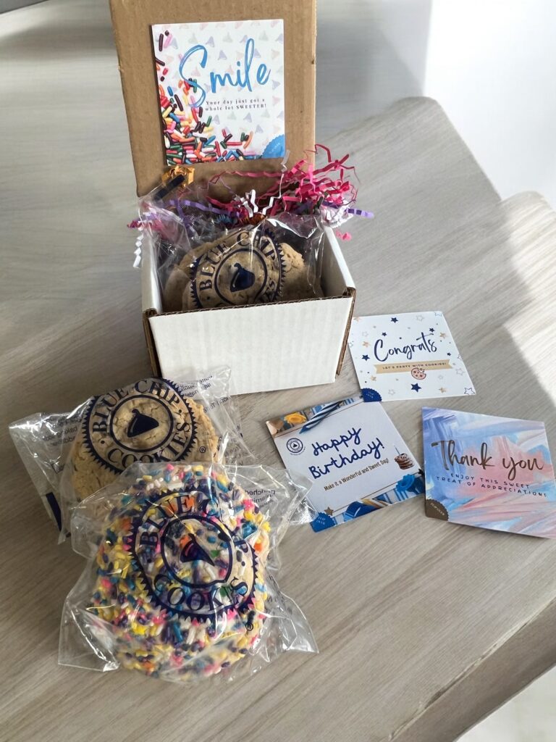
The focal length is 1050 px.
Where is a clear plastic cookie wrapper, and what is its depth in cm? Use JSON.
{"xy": [184, 574], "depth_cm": 44.6}
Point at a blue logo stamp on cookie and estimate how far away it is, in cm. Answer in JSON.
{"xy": [192, 559], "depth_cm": 44.8}
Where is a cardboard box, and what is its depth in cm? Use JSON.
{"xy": [255, 332], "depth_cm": 52.0}
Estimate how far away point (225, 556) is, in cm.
45.4
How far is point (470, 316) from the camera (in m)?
0.608
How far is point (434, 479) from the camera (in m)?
0.532
